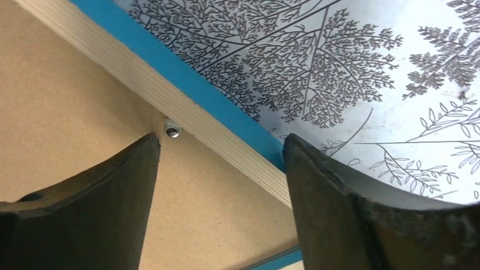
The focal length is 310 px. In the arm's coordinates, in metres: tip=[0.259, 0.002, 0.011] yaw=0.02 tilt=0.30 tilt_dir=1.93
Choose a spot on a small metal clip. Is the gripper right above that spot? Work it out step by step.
Small metal clip: at (170, 131)
Where the gripper would land: (220, 140)
Offset right in the picture ≈ -0.025 m
Offset up in the picture ≈ 0.002 m
Picture right, in the arm's axes = (cos(yaw), sin(yaw)) = (cos(0.02), sin(0.02)) = (1.000, 0.020)
Picture up, in the arm's axes = (-sin(yaw), cos(yaw)) = (-0.020, 1.000)
Move = offset right * picture right + offset up * picture up = -0.025 * (1.000, 0.020) + 0.002 * (-0.020, 1.000) = (-0.025, 0.002) m
New position = tip + move = (0.259, 0.002) + (-0.025, 0.002) = (0.234, 0.004) m
Length of the move = sqrt((-0.025)^2 + 0.002^2) = 0.025 m
Lined up (within 0.02 m)? 0.025 >= 0.02, so no
